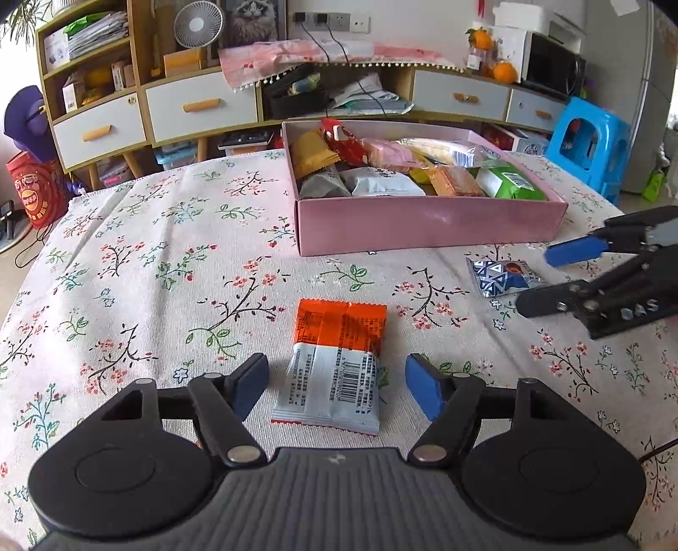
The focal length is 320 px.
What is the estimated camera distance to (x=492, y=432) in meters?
0.130

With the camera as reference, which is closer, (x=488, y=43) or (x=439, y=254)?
(x=439, y=254)

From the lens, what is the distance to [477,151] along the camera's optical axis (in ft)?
0.818

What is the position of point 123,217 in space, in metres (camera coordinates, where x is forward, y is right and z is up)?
(0.267, -0.220, 0.073)

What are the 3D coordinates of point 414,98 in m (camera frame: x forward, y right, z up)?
(0.966, 0.283, 0.685)

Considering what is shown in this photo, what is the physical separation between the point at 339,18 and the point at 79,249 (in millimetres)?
1255

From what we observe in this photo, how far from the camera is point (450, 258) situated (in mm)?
229

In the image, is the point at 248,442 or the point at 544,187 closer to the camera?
the point at 248,442

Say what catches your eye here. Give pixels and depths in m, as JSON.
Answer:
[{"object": "floral-clothed desk", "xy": [148, 263], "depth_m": 0.213}, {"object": "orange-and-white foil snack packet", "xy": [334, 364], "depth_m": 0.150}]

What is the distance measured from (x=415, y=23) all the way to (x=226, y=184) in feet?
4.203

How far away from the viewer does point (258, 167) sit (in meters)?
0.331

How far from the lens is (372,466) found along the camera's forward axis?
0.186ft

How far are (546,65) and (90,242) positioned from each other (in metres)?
1.605

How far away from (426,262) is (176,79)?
0.976 meters

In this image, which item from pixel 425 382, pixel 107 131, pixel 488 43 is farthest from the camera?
pixel 488 43

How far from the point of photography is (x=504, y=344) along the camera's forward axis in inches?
6.73

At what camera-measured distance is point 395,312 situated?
186mm

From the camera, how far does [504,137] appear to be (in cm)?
120.5
